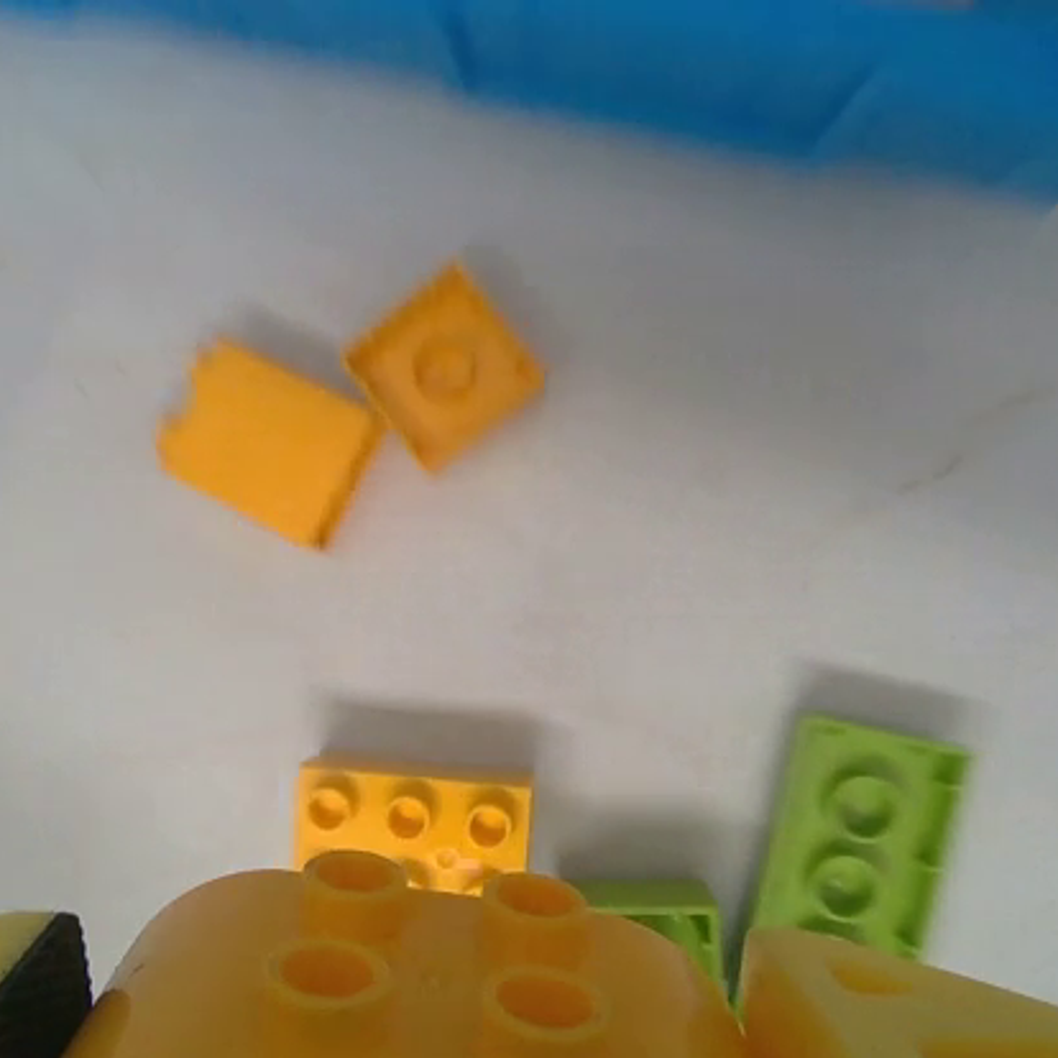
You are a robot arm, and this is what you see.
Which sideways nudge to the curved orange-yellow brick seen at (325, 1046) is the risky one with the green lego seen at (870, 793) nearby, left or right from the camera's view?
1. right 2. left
1
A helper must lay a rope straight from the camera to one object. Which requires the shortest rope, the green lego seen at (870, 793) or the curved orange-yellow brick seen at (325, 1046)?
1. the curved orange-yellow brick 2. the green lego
1
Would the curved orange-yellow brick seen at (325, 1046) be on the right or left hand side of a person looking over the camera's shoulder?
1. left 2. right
1
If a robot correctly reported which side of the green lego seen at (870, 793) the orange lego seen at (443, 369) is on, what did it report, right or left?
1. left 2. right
1
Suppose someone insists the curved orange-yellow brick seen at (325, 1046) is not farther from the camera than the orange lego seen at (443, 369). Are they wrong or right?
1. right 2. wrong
1
